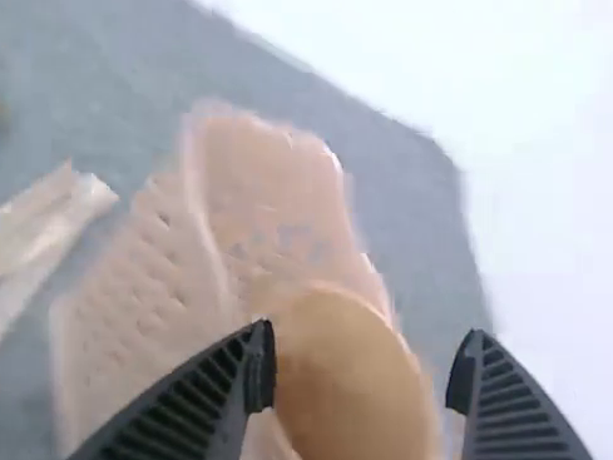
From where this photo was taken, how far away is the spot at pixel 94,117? The spot at pixel 94,117 lies at roughly 370 mm from the camera.
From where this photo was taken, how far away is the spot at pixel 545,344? The spot at pixel 545,344 lies at roughly 529 mm from the camera.
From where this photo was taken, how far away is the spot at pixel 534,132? The spot at pixel 534,132 lies at roughly 599 mm from the camera.
